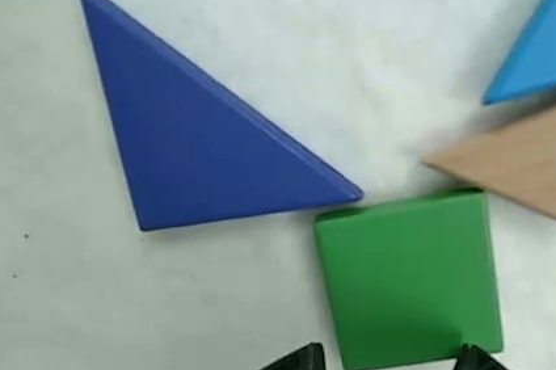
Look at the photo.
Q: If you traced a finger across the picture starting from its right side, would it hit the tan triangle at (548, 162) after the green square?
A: No
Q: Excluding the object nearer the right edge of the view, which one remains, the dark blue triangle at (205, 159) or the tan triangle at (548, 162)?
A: The dark blue triangle
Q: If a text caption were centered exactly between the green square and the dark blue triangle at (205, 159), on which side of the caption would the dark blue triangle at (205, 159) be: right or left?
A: Left
